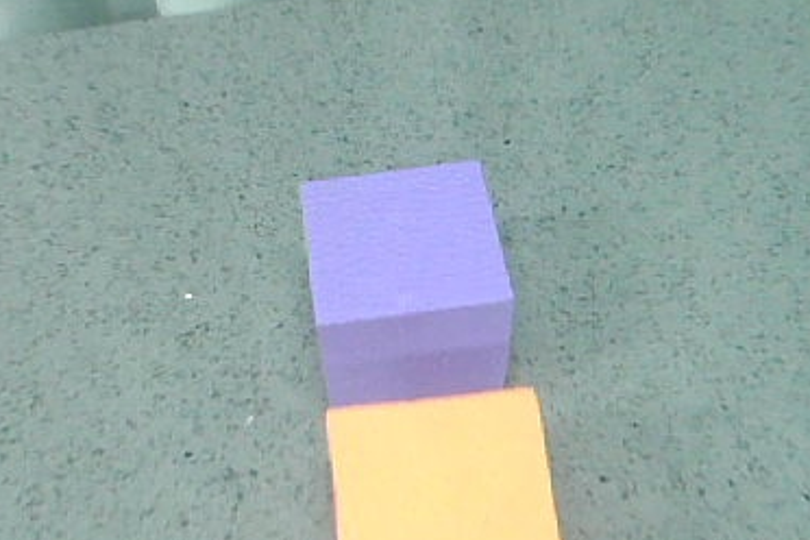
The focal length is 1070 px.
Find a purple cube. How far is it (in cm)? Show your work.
Position in the image: (410, 281)
Edges: (315, 296), (507, 271)
Span in the image = √((507 - 315)² + (296 - 271)²) = 194 px
Actual span ≈ 5.9 cm
Depth = focal length × actual span / span in the image = 1070 × 5.9 / 194 = 32.5 cm
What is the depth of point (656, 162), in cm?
43.1
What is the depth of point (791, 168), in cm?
42.6
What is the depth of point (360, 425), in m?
0.296
